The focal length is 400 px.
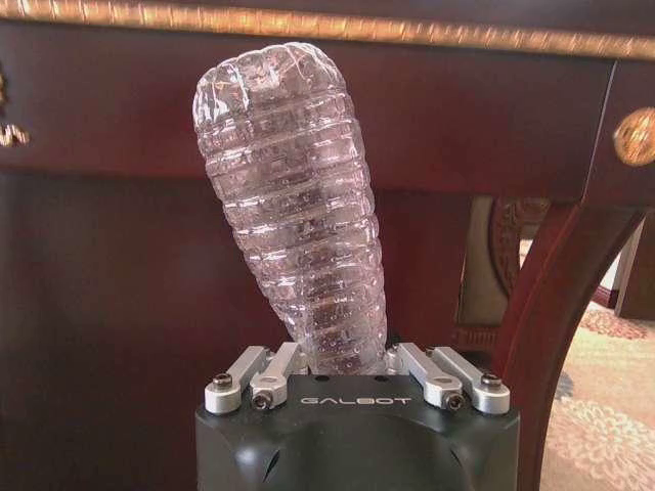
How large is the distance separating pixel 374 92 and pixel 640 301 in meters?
2.00

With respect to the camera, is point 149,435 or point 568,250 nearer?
point 568,250

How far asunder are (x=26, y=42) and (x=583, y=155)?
0.44m

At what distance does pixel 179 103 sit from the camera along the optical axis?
1.017ft

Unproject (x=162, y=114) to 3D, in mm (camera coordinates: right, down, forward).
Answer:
(-127, -105, 313)

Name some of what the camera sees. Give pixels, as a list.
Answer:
- clear plastic bottle [292, 199]

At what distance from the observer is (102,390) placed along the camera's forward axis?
71.1 centimetres

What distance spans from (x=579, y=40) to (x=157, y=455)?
0.92 metres

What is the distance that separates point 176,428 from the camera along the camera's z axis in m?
0.83

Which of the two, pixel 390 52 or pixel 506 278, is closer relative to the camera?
pixel 390 52

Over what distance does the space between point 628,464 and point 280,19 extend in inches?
46.57

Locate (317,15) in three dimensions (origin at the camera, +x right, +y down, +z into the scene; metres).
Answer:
(-0.004, -0.172, 0.294)

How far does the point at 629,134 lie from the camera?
317 millimetres

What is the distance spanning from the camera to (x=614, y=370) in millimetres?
1331

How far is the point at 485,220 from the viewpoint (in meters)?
1.15

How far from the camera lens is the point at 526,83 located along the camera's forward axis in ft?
1.01

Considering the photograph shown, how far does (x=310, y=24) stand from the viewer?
0.30 m

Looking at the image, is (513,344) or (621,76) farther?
(513,344)
